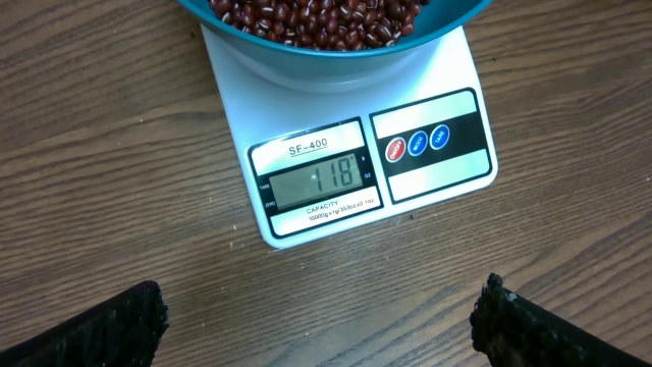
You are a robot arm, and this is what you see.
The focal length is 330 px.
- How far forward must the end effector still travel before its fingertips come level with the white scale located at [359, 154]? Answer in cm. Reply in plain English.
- The forward offset of the white scale located at [359, 154] from the gripper's fingertips along the tool axis is 11 cm.
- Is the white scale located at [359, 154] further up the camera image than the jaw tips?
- Yes.
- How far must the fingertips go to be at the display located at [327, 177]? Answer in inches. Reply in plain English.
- Right now, the display located at [327, 177] is 4 in from the gripper tips.
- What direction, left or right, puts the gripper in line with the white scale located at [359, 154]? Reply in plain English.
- To line up with the white scale located at [359, 154], the gripper must shift right.
